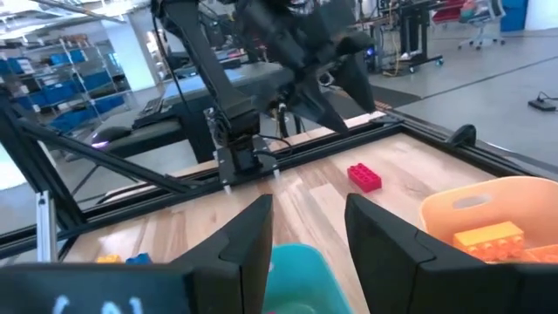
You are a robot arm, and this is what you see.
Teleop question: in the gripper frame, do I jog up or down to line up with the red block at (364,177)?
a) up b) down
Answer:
b)
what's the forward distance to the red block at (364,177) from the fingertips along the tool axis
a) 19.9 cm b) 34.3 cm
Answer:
b)
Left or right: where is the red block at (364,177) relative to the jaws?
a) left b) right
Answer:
b)
